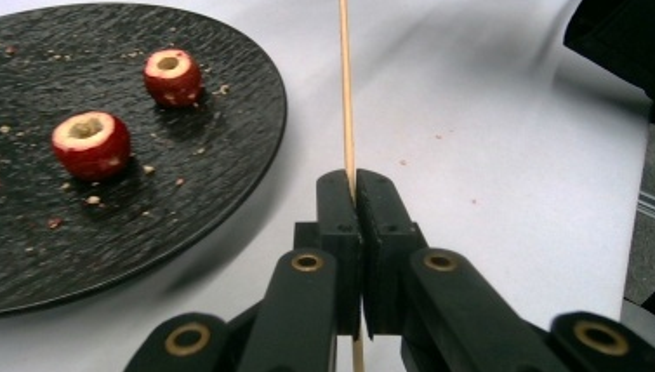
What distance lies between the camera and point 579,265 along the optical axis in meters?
0.172

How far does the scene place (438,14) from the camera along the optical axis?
0.319 m

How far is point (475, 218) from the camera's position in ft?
0.604

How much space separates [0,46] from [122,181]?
133 mm

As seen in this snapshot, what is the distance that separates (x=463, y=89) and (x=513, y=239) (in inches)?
4.55

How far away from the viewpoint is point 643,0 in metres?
0.211

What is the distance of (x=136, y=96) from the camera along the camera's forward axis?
0.204 meters

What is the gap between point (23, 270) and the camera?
127mm

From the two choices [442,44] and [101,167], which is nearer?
[101,167]

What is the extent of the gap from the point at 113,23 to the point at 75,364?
8.02 inches

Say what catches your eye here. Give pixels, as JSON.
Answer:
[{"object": "thin wooden skewer", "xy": [344, 77]}]

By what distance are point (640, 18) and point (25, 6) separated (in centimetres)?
40.9

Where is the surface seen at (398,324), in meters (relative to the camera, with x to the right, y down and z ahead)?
(0.015, 0.029, 0.080)

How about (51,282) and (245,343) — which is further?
(51,282)

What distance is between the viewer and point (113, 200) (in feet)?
0.517

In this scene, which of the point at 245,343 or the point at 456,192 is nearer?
the point at 245,343

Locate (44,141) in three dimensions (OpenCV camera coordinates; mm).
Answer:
(-138, -22, 177)

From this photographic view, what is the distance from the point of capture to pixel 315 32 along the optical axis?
284 millimetres
